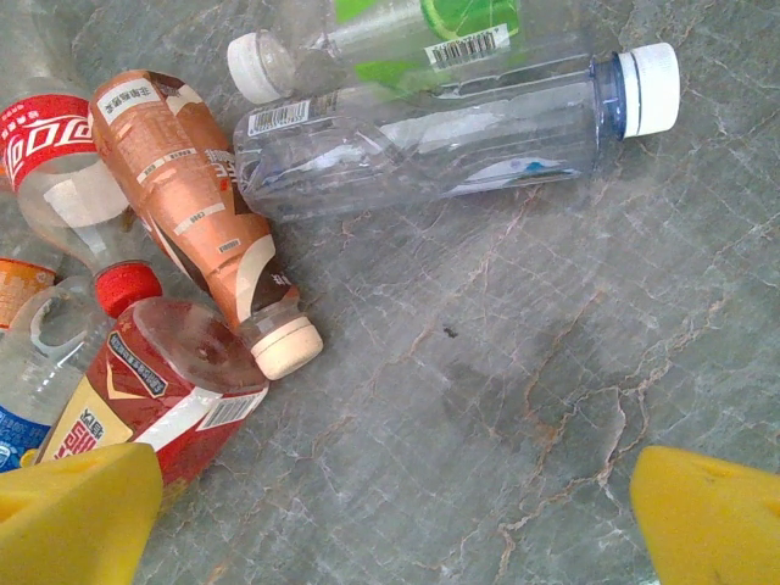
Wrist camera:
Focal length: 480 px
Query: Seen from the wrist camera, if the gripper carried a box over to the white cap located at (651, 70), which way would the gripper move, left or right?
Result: right
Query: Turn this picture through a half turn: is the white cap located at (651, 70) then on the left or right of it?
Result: left
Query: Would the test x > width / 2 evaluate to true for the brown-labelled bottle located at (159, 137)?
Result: no
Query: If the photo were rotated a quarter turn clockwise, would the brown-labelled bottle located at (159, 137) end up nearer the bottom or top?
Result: top
